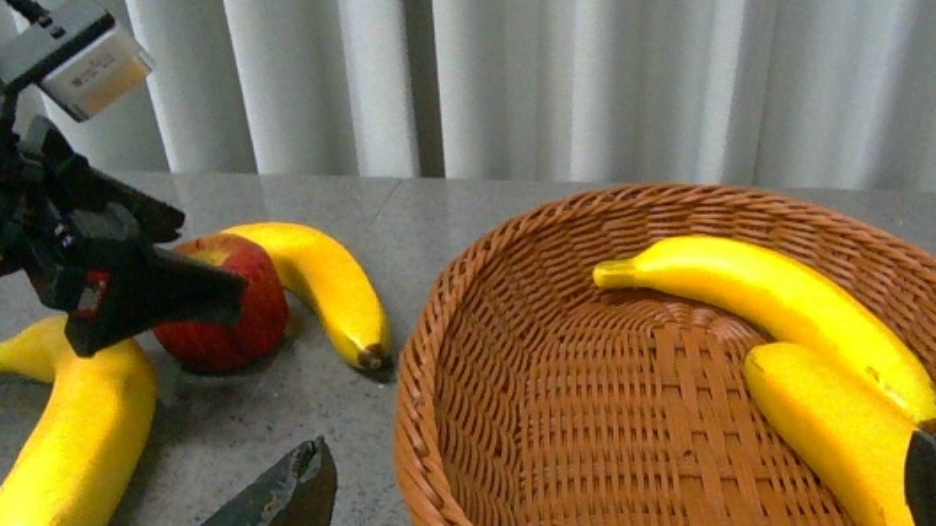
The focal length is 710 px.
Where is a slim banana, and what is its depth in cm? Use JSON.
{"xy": [321, 273], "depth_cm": 40.2}
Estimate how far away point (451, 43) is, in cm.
57.8
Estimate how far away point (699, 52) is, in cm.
60.0
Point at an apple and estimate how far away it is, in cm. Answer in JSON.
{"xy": [208, 348], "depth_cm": 35.6}
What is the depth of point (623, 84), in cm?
60.9
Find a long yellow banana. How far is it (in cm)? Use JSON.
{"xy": [747, 278], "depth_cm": 37.8}
